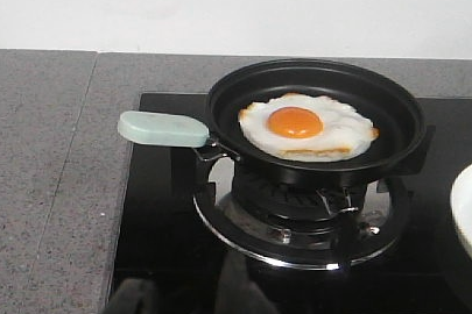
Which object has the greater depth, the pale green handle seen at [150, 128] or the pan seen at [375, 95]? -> the pan
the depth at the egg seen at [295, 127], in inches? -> 17.1 in
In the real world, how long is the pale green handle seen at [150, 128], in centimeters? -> 6.1 cm
